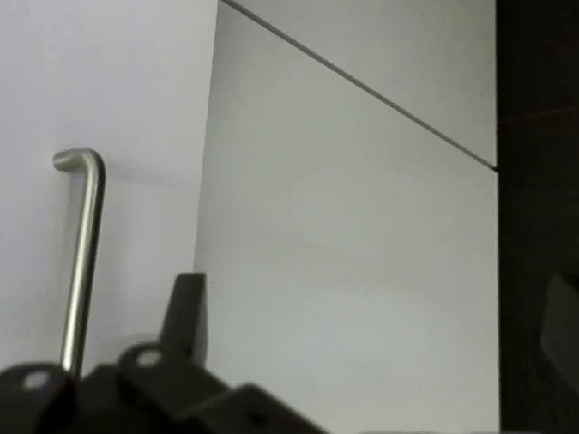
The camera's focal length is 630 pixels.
[request] Need depth of the handle at pixel (85, 250) from the camera.
[reply] approximately 22.0cm
[request] Which is nearest the camera out of the spot at pixel (200, 128) and the spot at pixel (328, 220)?
[reply] the spot at pixel (200, 128)
[request] I'd like the distance from the camera to the spot at pixel (473, 156).
[reply] approximately 77.1cm
[request] Estimate how far from the lens the spot at pixel (299, 310) is.
[reply] approximately 45.7cm
